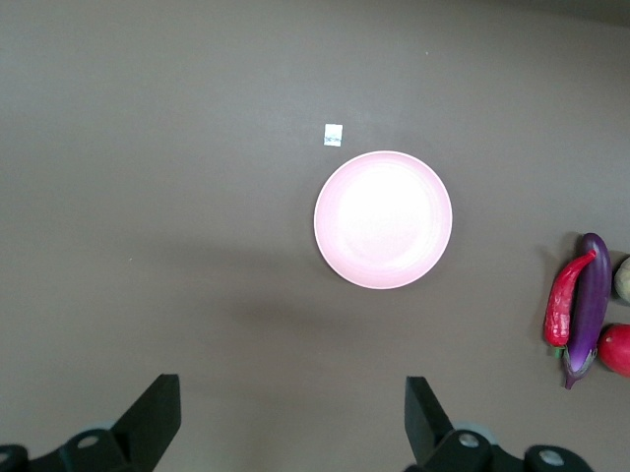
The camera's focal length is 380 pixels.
(1) I'm curious how wide the pink plate is. Give it in metres.
Solution: 0.198 meters
